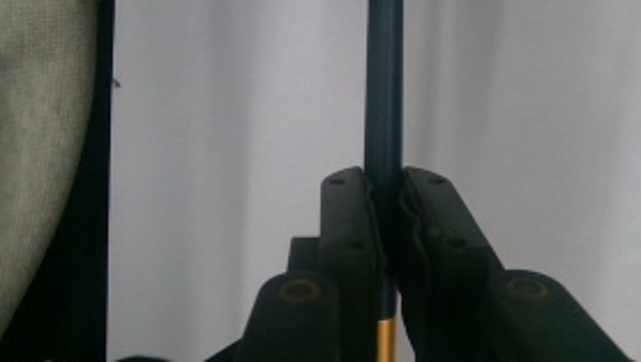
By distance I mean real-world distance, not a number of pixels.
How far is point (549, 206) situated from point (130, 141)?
16.8cm

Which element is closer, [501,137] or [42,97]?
[501,137]

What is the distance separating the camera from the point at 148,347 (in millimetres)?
209

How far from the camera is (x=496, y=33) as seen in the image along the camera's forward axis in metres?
0.189

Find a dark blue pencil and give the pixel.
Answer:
(381, 49)

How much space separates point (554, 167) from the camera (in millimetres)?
198

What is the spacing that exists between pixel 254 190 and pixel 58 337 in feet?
0.660

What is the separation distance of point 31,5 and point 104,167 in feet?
0.275

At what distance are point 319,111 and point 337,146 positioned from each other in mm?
15

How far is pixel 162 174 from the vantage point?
196mm

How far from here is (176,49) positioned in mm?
188

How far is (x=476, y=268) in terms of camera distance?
70 mm

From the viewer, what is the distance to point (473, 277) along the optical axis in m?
0.070

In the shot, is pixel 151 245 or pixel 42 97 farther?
pixel 42 97

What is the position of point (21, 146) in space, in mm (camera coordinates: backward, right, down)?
(-226, -132, -15)

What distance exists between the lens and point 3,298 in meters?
0.239

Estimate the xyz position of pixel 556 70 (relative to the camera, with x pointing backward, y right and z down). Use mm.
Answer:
(-191, 92, -43)
